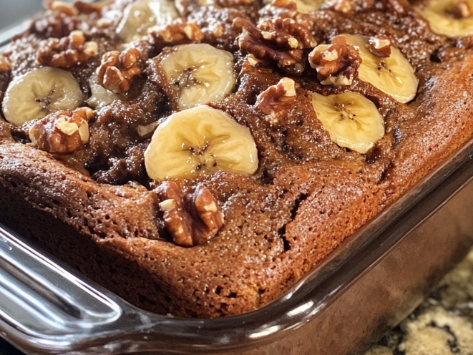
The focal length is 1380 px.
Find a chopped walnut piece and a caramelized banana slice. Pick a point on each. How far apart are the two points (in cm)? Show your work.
Chopped walnut piece: pixel (276, 41), depth ≈ 39.8 cm
Caramelized banana slice: pixel (200, 145), depth ≈ 37.0 cm
Offset in the image plane ≈ 3.5 cm
Depth offset = 39.8 - 37.0 = 2.8 cm
Distance = √(offset in the image plane² + depth offset²) = √(3.5² + 2.8²) = 4.5 cm
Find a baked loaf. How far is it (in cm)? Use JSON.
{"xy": [261, 95], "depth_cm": 38.1}
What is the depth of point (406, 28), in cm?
42.4
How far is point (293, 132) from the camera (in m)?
0.377
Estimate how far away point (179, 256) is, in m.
0.345
